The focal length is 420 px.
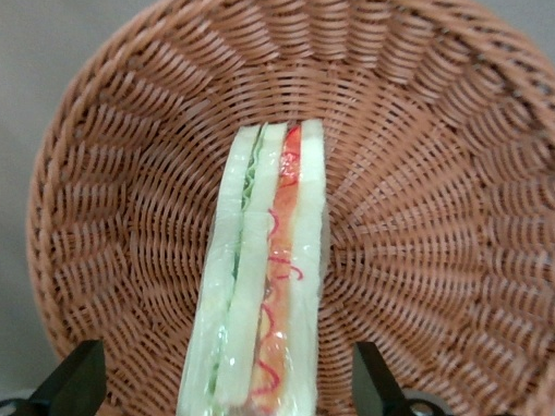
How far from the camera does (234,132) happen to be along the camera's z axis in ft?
0.806

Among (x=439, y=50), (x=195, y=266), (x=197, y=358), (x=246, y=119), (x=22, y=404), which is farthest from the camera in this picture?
(x=195, y=266)

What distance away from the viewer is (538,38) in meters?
0.233

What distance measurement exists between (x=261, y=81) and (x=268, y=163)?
6.1 cm

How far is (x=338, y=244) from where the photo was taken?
25.4cm

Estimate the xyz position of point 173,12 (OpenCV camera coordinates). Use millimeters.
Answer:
(-49, -92, 198)

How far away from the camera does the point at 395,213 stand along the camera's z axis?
0.247m

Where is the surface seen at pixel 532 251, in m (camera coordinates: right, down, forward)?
(0.133, 0.023, 0.224)

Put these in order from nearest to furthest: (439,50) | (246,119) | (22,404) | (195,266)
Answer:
(22,404) < (439,50) < (246,119) < (195,266)

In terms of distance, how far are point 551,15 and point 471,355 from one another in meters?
0.192

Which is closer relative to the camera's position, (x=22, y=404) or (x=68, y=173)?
(x=22, y=404)

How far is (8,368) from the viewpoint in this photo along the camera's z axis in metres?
0.303

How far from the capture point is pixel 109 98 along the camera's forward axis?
8.48 inches

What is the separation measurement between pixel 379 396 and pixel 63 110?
0.194 metres

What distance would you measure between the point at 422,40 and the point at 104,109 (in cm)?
16.3

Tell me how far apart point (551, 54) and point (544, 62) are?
0.059 metres

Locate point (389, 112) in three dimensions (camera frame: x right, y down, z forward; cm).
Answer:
(6.3, -5.4, 24.0)

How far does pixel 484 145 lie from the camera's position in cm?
22.8

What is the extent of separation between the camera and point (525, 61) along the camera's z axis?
19.0 centimetres

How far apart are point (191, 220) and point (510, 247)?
18.2cm

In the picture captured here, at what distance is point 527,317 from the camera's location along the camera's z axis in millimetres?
227

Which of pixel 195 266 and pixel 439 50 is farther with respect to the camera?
pixel 195 266

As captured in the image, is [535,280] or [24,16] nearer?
[535,280]
